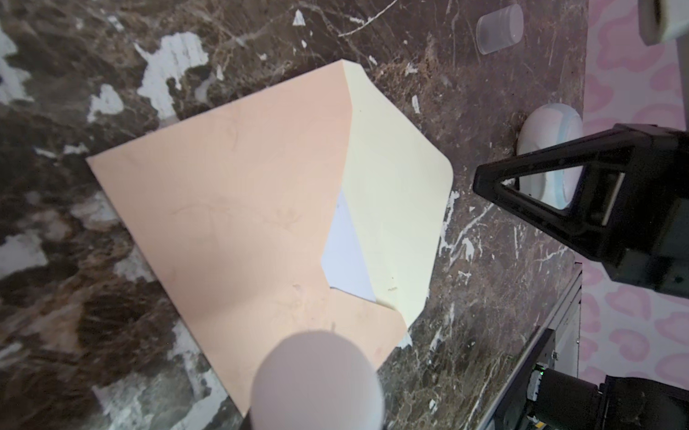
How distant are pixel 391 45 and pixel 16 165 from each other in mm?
177

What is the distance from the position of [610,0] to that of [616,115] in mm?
161

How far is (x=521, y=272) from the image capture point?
38.5 centimetres

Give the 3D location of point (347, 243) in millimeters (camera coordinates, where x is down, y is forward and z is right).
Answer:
(15, 166, 0)

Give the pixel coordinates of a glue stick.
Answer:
(317, 405)

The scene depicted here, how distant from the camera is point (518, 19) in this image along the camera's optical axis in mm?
254

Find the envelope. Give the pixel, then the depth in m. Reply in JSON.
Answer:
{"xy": [243, 205], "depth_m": 0.122}

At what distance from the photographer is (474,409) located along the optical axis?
313 mm

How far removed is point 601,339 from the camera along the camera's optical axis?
649 millimetres

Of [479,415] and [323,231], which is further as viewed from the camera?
[479,415]

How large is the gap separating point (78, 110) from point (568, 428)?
19.94 inches

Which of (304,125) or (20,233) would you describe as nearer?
(20,233)

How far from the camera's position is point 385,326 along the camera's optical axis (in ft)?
0.635

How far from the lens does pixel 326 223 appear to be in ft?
0.504

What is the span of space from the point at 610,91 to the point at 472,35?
0.454m

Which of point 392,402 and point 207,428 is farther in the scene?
point 392,402

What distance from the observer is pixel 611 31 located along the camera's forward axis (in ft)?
1.801

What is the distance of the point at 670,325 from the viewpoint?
58.5 cm

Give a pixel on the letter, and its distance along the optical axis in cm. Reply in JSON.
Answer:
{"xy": [345, 253], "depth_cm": 16.5}

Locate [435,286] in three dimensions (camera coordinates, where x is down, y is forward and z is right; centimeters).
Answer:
(5.1, 24.1, 6.7)
